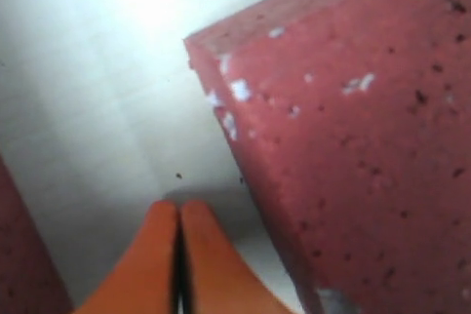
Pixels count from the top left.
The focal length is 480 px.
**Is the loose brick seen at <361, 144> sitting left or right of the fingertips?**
right

